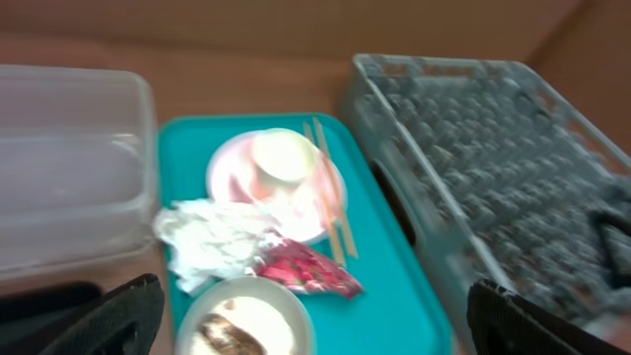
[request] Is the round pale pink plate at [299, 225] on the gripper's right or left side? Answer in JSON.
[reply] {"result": "left"}
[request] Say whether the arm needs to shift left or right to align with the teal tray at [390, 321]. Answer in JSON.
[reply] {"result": "right"}
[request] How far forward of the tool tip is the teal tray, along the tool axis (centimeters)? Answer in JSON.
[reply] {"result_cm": 20.2}
